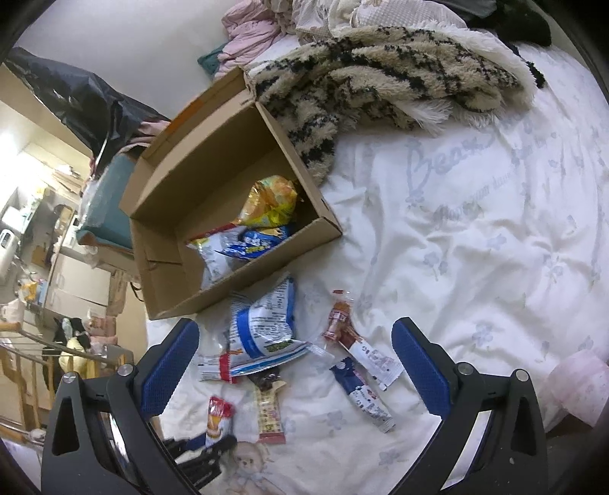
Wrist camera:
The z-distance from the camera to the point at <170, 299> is 34 cm.
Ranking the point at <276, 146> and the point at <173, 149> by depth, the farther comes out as the point at <173, 149>.
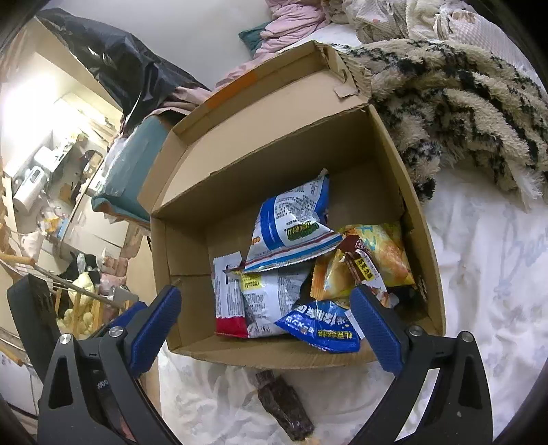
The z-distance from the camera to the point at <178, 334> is 23 cm.
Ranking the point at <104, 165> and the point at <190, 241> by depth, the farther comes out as the point at <104, 165>.
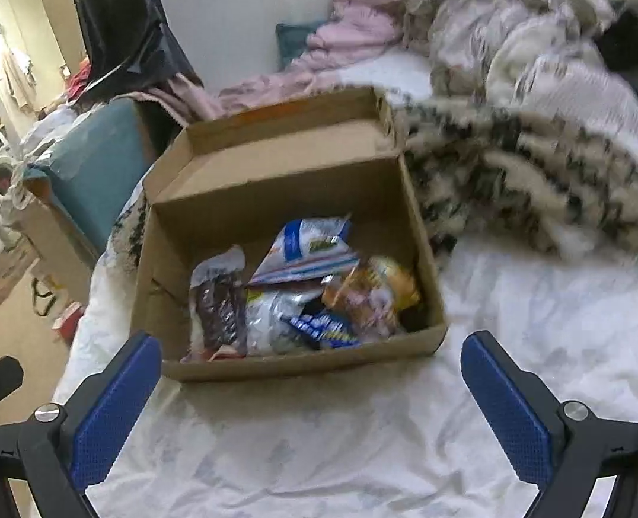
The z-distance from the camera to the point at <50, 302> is 121 cm.
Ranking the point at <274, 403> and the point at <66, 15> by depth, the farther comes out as the point at <66, 15>.
